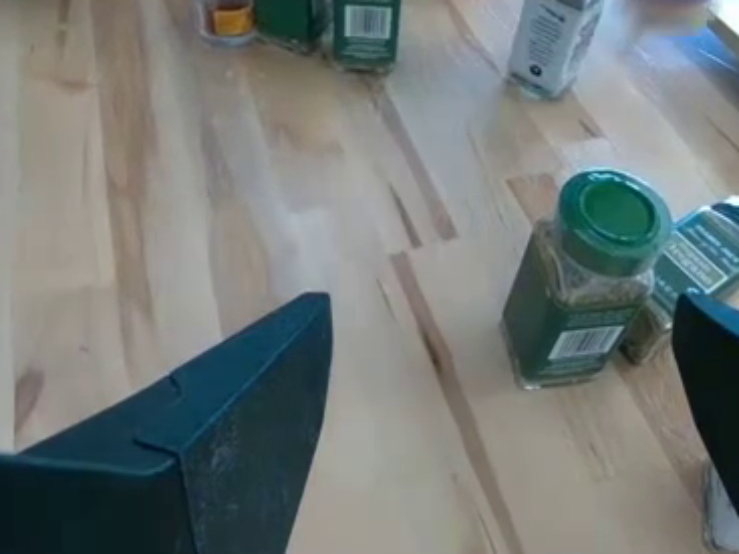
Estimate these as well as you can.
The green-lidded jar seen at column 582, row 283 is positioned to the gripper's right.
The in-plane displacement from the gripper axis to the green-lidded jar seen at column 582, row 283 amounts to 1.7 inches to the right and 2.3 inches down.
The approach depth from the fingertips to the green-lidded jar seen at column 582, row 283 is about 5.1 inches.
